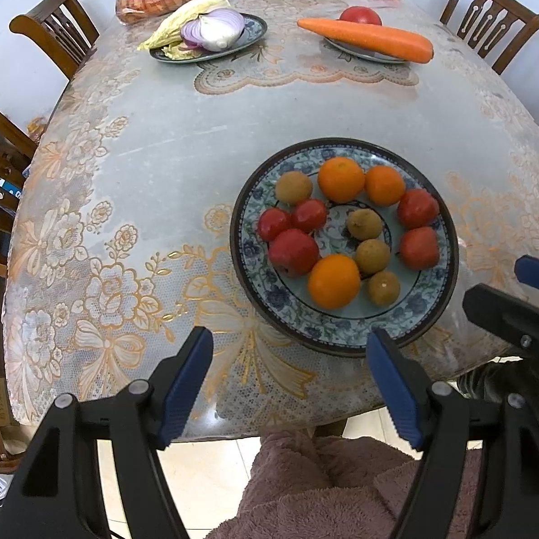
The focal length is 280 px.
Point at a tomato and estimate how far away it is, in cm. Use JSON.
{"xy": [308, 217], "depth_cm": 19.3}
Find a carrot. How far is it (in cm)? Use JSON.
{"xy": [398, 43], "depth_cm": 25.3}
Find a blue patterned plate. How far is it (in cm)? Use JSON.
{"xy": [255, 27], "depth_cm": 31.3}
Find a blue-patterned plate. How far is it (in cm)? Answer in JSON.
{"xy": [280, 298], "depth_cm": 18.8}
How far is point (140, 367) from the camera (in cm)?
17.9
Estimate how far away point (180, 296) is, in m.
0.197
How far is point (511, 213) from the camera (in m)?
0.233
